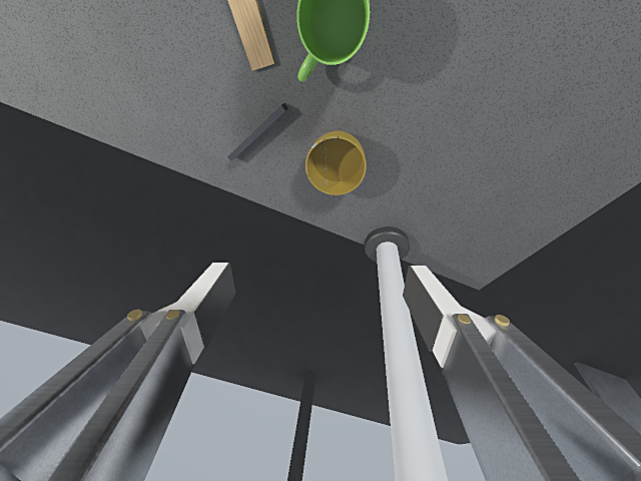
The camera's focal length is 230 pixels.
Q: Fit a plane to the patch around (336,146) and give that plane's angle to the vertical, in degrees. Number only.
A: 90
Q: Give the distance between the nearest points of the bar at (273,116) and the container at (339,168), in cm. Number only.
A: 5.9
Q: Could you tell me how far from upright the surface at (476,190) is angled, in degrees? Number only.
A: 90
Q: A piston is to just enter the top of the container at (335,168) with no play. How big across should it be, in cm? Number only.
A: 8.8
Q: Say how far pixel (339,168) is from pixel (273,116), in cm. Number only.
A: 12.9
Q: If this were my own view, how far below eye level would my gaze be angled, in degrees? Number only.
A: 49
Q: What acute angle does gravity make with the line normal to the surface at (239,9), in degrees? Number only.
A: 0
